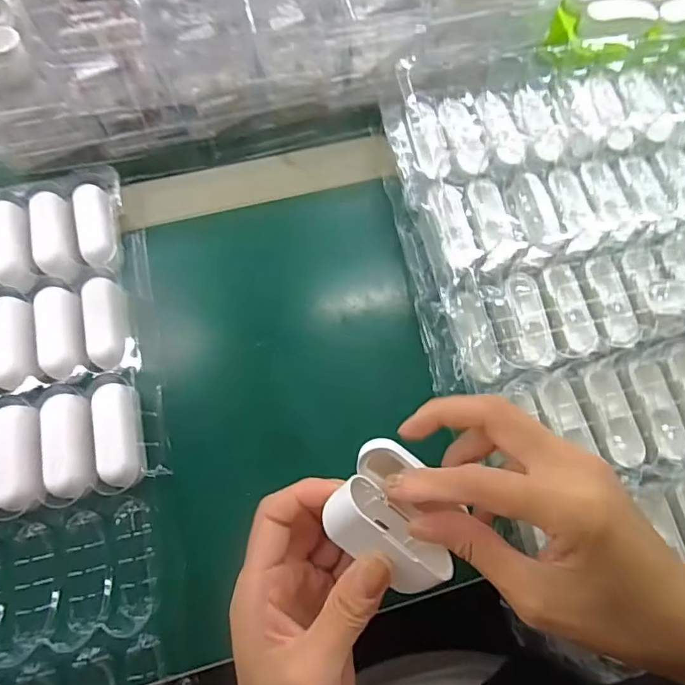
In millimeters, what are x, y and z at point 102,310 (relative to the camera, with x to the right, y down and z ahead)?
(-162, -23, 330)

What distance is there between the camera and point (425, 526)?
0.238m

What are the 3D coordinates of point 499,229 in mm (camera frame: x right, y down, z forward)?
(114, -83, 358)

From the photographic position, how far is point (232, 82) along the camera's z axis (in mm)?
370

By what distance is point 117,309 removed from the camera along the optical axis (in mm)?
336

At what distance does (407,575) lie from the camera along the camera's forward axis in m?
0.232

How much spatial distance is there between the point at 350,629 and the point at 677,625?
13.1 cm

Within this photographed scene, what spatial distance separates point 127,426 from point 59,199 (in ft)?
0.573

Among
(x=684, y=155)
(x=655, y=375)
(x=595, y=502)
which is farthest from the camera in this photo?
(x=684, y=155)

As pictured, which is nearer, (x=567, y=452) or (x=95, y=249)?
(x=567, y=452)

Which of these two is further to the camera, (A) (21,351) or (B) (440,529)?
(A) (21,351)

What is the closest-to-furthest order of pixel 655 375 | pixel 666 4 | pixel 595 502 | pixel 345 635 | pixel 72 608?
pixel 595 502
pixel 345 635
pixel 72 608
pixel 655 375
pixel 666 4

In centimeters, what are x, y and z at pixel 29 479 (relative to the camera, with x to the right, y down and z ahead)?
(-18.9, 8.2, 30.1)

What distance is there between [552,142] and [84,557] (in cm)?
43.4

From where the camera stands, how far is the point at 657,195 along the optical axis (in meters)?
0.366

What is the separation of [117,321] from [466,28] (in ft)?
1.136

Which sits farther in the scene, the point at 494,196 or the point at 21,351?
the point at 494,196

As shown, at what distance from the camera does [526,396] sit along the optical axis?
0.327 m

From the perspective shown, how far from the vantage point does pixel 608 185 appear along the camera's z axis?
0.368m

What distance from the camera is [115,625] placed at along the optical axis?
301mm

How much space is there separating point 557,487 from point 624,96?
34.8cm

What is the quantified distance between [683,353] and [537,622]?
0.741 feet

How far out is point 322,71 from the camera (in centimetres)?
38.3
